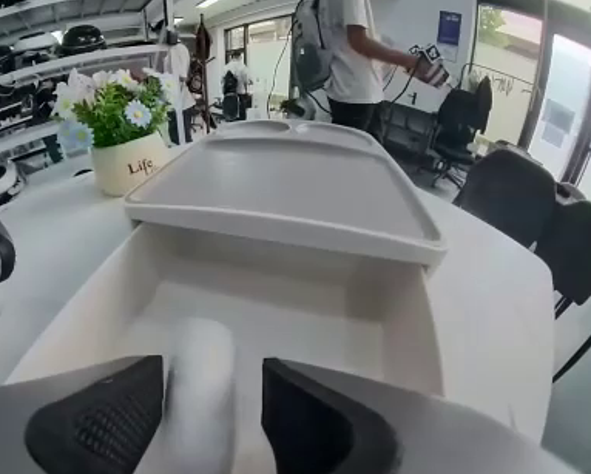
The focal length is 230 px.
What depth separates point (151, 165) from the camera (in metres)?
0.29

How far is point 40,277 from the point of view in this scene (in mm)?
137

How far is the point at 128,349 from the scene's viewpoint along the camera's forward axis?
10.9cm

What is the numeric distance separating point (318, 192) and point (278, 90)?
581.6 cm

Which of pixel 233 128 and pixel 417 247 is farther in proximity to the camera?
pixel 233 128

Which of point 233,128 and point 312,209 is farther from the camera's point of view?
point 233,128

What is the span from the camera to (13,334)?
0.09 meters

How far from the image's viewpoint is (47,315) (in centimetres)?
11.2

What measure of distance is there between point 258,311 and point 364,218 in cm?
8.7

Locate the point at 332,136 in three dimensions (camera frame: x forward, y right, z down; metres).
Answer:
(0.268, 0.046, -0.114)

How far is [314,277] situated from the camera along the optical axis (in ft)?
0.56

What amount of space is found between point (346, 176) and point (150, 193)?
0.14 m

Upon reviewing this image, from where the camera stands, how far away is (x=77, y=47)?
796 millimetres

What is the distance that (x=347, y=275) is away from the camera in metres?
0.17

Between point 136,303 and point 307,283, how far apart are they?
4.77 inches

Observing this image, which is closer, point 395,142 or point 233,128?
point 233,128

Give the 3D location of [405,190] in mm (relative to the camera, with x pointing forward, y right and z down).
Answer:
(174, 81, -33)

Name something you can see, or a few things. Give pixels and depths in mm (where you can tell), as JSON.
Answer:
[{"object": "backpack", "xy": [312, 50], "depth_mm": 922}, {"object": "small white cylinder", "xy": [193, 423]}]
